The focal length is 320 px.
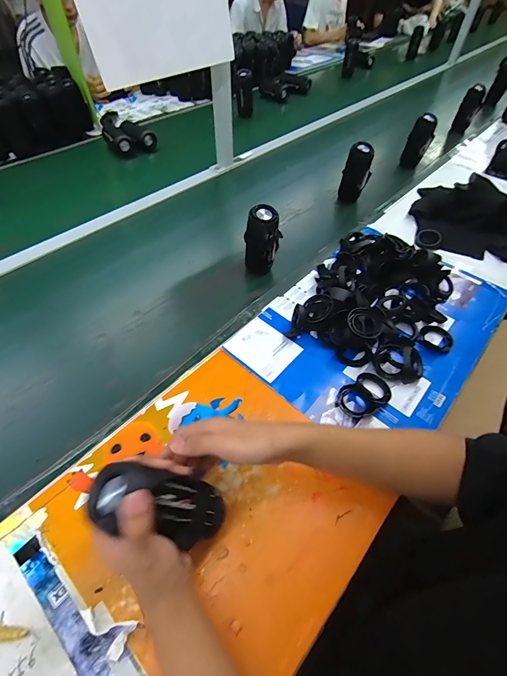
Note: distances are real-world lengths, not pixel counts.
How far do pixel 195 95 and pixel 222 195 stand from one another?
77.2 cm

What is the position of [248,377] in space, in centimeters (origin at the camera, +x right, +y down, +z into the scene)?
(-0.8, 7.0, 57.2)

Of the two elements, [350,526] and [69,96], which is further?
[69,96]

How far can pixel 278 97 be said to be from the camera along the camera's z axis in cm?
158.0

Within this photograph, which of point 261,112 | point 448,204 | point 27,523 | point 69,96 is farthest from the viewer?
point 261,112

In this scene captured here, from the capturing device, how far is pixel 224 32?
826 millimetres

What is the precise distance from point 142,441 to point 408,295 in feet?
2.029

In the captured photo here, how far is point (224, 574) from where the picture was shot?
39.8cm

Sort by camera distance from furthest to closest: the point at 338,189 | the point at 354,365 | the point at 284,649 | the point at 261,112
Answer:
the point at 261,112 > the point at 338,189 > the point at 354,365 > the point at 284,649

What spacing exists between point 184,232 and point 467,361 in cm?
97.9

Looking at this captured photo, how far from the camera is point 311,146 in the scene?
1.157m

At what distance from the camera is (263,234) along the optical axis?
680 millimetres

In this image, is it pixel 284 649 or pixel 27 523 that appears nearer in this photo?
pixel 284 649

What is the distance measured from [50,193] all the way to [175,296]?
29.45 inches

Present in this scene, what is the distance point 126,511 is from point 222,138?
1.111 meters

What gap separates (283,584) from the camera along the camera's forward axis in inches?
15.61

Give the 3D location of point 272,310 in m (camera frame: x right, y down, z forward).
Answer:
(0.041, -0.057, 0.673)

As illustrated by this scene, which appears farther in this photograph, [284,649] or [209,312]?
[209,312]

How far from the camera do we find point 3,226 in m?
1.225

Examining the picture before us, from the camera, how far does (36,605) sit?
1.235 feet

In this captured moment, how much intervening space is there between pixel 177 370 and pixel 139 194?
3.424 ft

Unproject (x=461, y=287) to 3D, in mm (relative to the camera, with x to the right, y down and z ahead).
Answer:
(465, -113, 719)

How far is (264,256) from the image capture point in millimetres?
724
